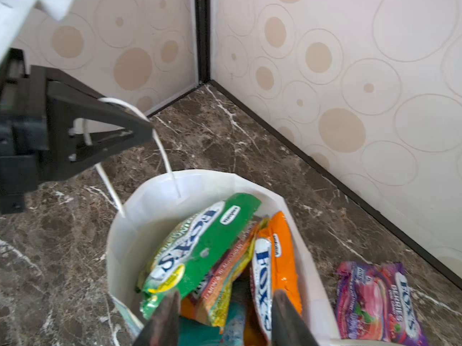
the pink-purple packet seen at 379,304 fingertip range = 44.4cm
